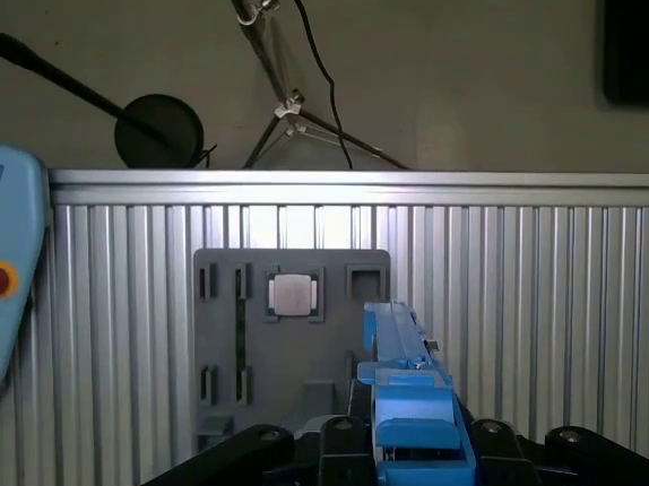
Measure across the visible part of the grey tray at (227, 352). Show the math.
Real size ≈ 17.5 cm
Opposite edges: (195, 350), (362, 350)
Size in pixels = 362 - 195 = 167 px
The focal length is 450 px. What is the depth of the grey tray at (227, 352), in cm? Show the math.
Distance = focal length * real size / size in pixels = 450 * 17.5 / 167 = 47.2 cm
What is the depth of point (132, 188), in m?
0.47
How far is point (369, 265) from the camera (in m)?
0.47
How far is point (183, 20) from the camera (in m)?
1.26
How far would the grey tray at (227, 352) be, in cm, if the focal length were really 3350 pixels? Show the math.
Distance = focal length * real size / size in pixels = 3350 * 17.5 / 167 = 351.0 cm
